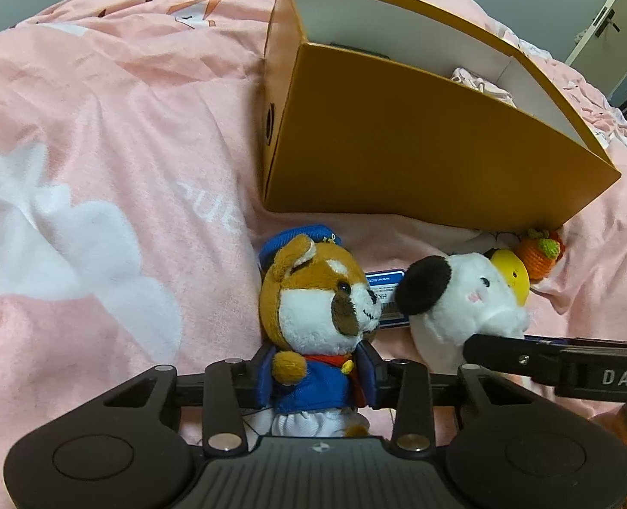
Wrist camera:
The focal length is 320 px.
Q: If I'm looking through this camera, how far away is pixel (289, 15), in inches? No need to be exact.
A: 6 in.
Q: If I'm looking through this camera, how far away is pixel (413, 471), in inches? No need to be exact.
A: 2 in.
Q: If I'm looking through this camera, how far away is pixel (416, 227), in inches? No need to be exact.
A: 9 in.
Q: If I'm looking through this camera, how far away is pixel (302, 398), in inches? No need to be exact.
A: 5 in.
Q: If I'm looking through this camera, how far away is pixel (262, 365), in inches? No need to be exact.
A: 4 in.
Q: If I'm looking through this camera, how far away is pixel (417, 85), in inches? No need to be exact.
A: 5 in.
